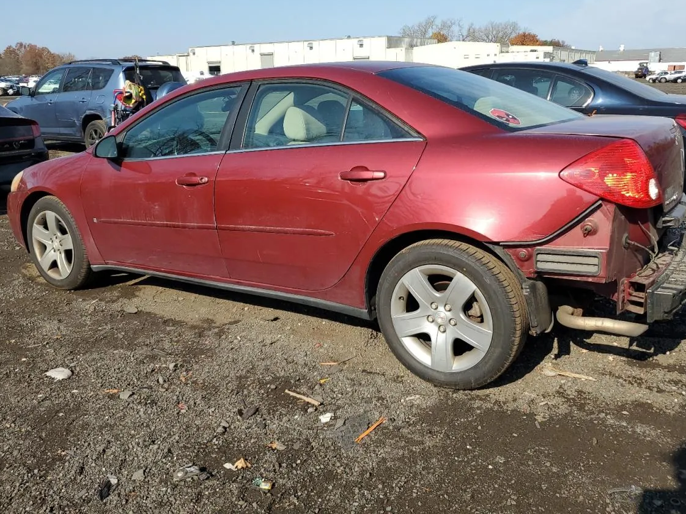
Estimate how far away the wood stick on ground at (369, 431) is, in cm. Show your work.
Opposite edges: (354, 442), (385, 417)
True size ≈ 17.5 cm
Size in pixels = √((385 − 354)² + (442 − 417)²) = 40 px
Focal length ≈ 600 px
Distance from the camera = focal length × true size ÷ size in pixels = 600 × 17.5 ÷ 40 = 262.5 cm
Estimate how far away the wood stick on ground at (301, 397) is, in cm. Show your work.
Opposite edges: (285, 390), (320, 405)
True size ≈ 19.2 cm
Size in pixels = √((320 − 285)² + (405 − 390)²) = 38 px
Distance from the camera = focal length × true size ÷ size in pixels = 600 × 19.2 ÷ 38 = 303.2 cm
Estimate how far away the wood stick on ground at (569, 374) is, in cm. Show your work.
Opposite edges: (542, 371), (592, 377)
True size ≈ 26.8 cm
Size in pixels = √((592 − 542)² + (377 − 371)²) = 50 px
Distance from the camera = focal length × true size ÷ size in pixels = 600 × 26.8 ÷ 50 = 321.6 cm
